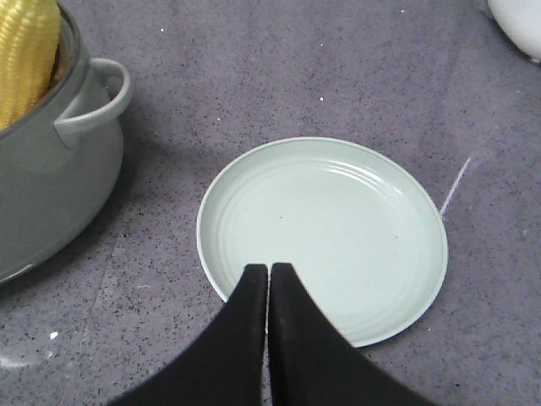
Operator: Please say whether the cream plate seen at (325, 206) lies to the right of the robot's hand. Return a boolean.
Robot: True
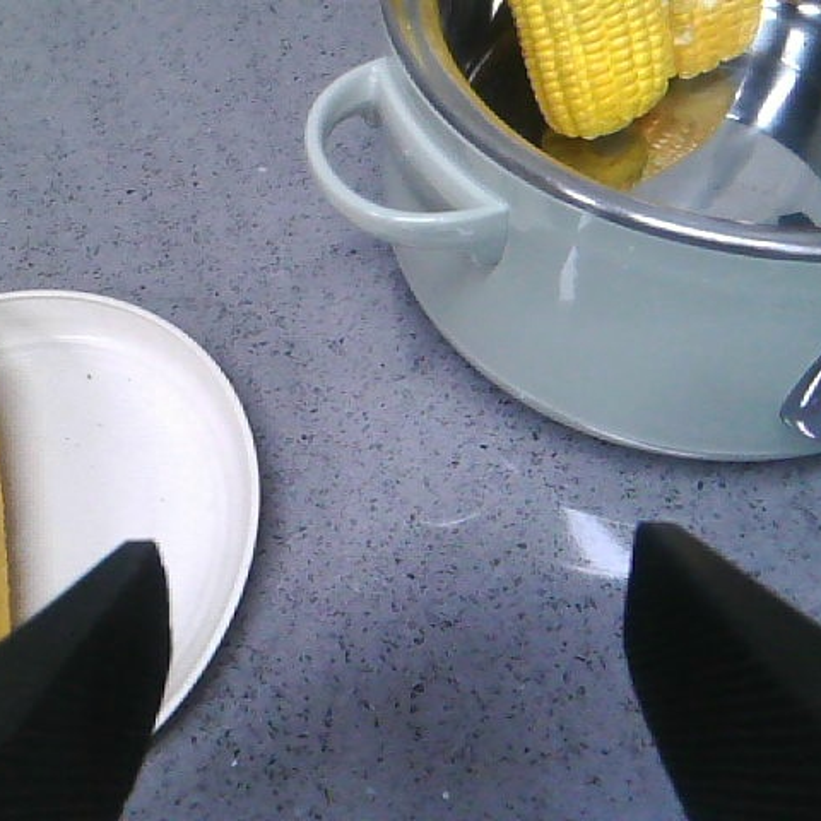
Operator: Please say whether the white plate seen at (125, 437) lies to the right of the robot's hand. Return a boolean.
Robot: False
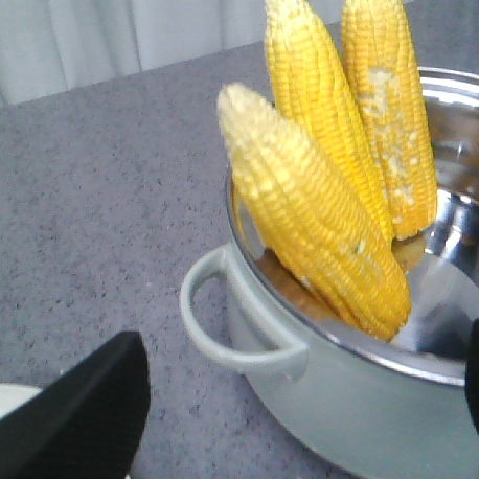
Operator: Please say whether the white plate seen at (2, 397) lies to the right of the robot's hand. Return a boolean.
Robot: False
